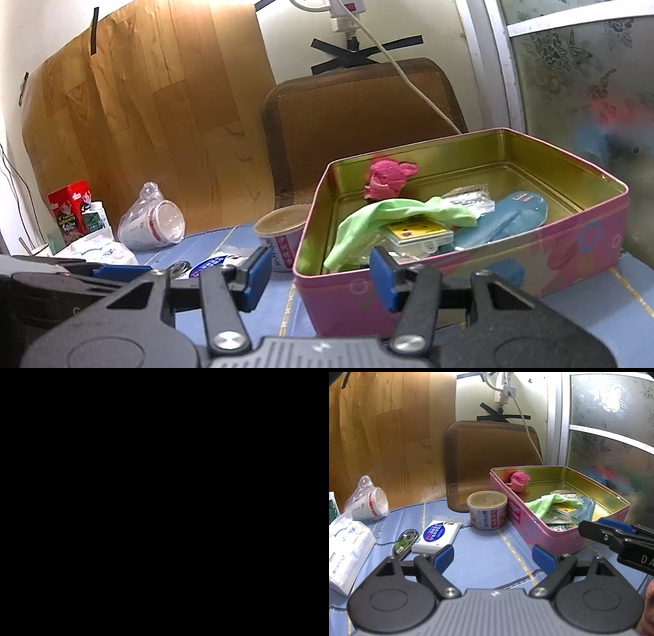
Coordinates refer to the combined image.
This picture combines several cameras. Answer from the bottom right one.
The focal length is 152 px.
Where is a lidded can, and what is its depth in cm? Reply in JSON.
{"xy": [486, 510], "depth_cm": 28.5}
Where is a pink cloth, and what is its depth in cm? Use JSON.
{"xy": [519, 481], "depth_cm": 42.0}
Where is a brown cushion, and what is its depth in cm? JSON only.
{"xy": [491, 461], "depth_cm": 49.0}
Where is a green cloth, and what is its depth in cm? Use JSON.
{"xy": [548, 504], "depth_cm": 27.3}
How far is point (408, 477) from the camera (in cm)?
42.7
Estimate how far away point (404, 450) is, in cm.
38.2
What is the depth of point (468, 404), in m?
0.40
